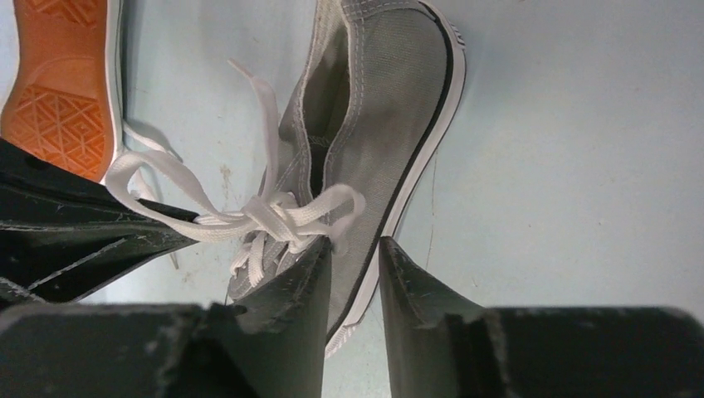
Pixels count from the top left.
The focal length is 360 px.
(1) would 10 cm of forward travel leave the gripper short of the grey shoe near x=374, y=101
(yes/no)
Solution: No
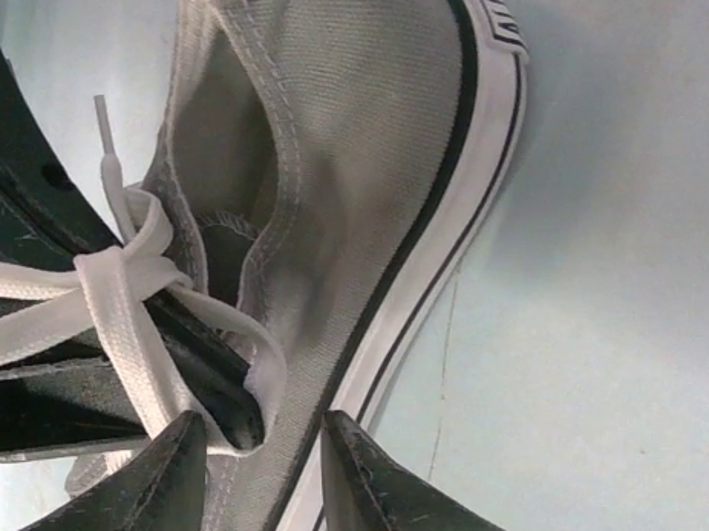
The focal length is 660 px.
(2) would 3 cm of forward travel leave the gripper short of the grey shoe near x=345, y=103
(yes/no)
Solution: Yes
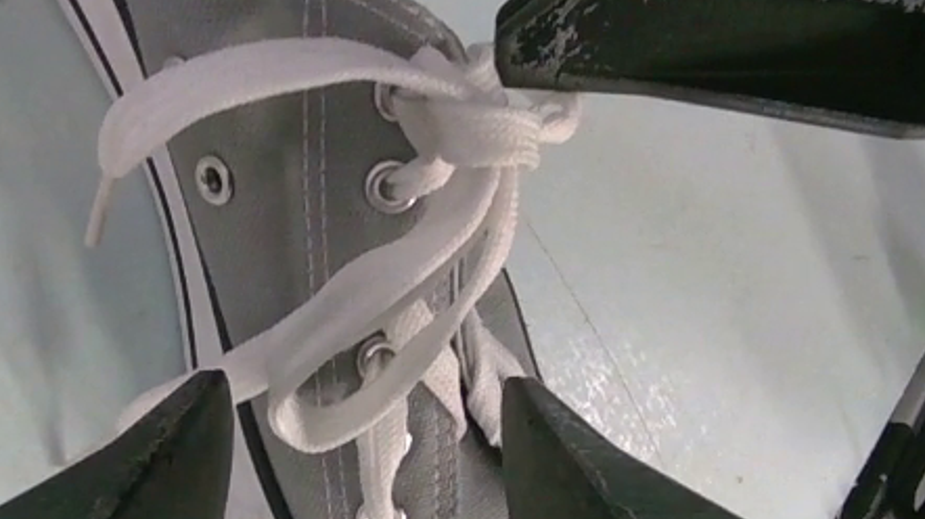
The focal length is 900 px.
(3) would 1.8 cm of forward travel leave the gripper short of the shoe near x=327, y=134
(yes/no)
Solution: Yes
